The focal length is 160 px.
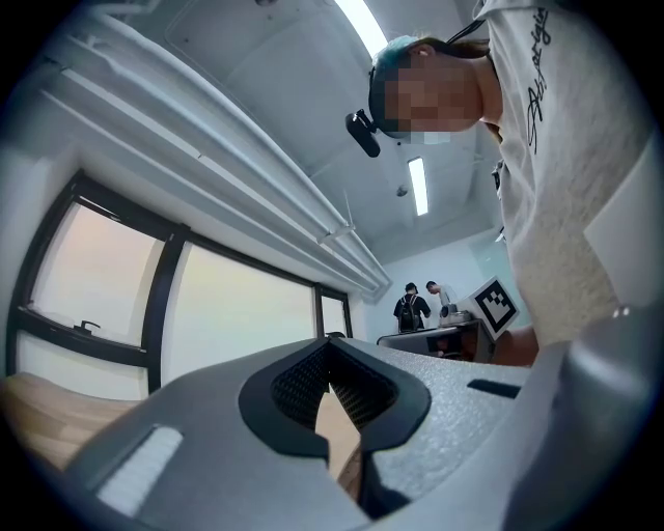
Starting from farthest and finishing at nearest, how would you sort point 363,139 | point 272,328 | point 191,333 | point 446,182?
point 446,182 → point 272,328 → point 191,333 → point 363,139

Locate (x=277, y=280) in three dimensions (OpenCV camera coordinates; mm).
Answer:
(-561, 212, 1654)

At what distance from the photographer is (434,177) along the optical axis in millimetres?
2362

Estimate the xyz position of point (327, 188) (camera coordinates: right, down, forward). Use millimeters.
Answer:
(-28, -1215, 2466)

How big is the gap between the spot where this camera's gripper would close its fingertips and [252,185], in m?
1.113

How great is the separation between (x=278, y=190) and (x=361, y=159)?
1676 millimetres

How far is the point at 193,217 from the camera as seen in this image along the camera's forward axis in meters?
0.836

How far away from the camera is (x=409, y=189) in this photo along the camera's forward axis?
257.9cm

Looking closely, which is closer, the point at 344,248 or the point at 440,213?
the point at 344,248

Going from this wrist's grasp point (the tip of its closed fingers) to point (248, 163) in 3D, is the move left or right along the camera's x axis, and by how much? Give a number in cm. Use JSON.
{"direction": "left", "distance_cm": 50.3}

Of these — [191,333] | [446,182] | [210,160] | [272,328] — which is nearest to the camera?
[210,160]

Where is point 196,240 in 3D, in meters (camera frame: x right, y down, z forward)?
(-1.004, -0.160, 0.978)

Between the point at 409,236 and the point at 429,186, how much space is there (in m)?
1.294

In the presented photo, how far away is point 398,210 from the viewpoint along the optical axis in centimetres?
304.6

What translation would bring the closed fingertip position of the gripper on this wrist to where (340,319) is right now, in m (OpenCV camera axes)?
(0.186, 0.919, 2.378)

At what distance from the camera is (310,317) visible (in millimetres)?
1910

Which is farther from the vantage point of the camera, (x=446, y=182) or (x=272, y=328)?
(x=446, y=182)

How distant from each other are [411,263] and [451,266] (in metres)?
0.865

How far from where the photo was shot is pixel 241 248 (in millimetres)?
1243

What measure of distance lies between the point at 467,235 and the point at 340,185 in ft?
9.539

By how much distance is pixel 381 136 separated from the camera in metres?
1.758

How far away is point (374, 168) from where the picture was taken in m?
2.208

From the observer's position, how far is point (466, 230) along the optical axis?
9.070ft

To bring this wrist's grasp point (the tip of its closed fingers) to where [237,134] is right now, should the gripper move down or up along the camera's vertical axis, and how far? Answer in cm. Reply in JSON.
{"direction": "up", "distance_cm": 72.2}

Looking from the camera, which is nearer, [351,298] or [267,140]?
[267,140]

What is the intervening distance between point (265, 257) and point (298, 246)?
0.364 m

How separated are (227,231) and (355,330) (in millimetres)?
2424
